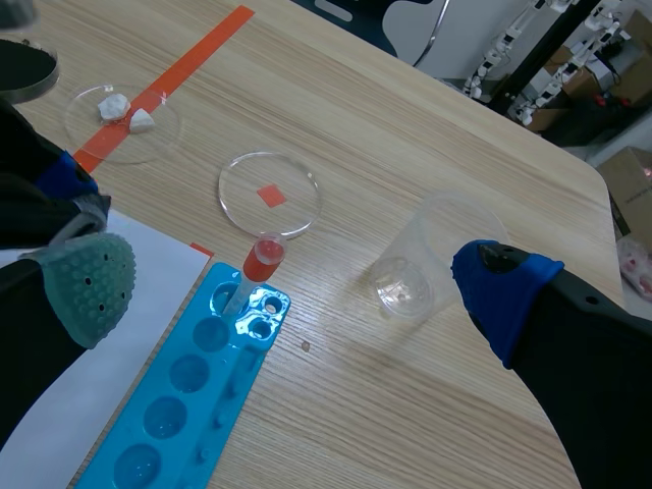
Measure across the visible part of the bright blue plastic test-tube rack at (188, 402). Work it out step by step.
Physical size ≈ 5.3 cm
Edges: (146, 370), (234, 425)
Size in the image = √((234 − 146)² + (425 − 370)²) = 104 px
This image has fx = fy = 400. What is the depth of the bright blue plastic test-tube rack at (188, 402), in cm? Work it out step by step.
Depth = focal length × physical size / size in the image = 400 × 5.3 / 104 = 20.4 cm
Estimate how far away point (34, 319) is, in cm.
7.7
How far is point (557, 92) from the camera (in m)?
1.75
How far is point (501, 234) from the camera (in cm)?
30.5
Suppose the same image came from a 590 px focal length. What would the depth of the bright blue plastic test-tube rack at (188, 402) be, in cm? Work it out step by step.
Depth = focal length × physical size / size in the image = 590 × 5.3 / 104 = 30.1 cm
